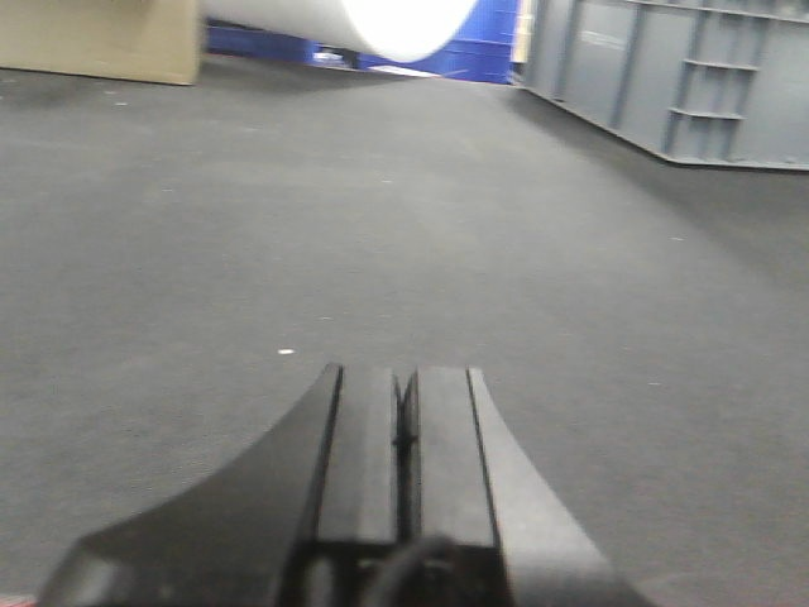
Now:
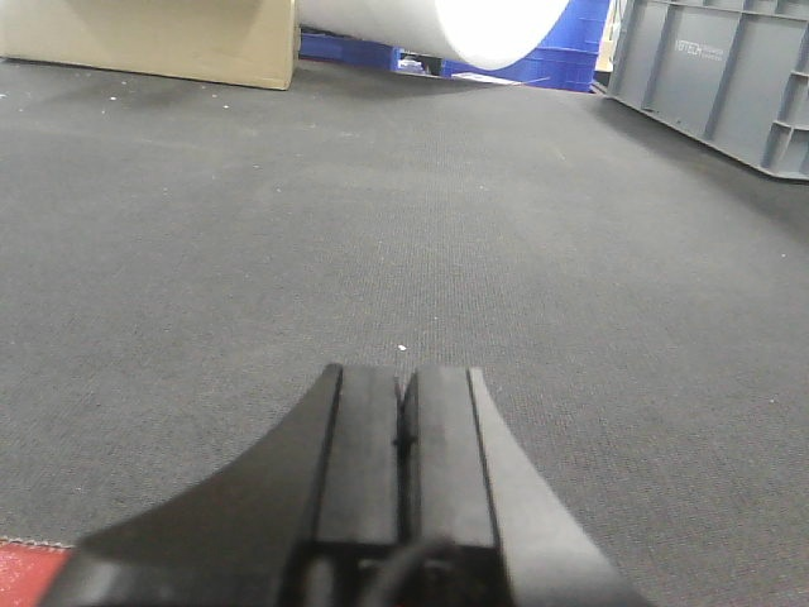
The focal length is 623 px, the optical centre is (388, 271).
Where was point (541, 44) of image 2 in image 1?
[458, 37]
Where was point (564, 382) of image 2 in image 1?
hidden
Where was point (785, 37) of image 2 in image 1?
[678, 26]
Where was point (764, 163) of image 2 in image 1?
[663, 149]
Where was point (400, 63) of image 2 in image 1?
[316, 56]
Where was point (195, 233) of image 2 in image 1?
[70, 239]
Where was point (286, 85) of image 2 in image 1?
[190, 80]
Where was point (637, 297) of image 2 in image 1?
[532, 287]
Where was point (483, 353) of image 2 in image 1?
[370, 352]
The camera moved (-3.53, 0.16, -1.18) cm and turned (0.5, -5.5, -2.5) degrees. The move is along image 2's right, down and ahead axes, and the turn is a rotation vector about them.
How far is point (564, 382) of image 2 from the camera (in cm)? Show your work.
Match in image 1: hidden, so can't triangulate
Estimated depth ≈ 36.7 cm
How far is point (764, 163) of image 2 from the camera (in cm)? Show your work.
Match in image 1: (663, 149)
Lens distortion: small
Without the rotation = (663, 149) rotated by (-0.5, 5.5, 2.5) degrees = (743, 163)
Disparity in x = 743 - 764 = -21 px
Pixels from centre = 743 - 388 = 355 px
Depth = (focal length × move right - pixels from centre × move ahead) / disparity = (623 × (-3.53) - 355 × (-1.18)) / (-21) = (-2199.19 - (-418.9)) / (-21) = -1780.29 / (-21) = 84.8 cm
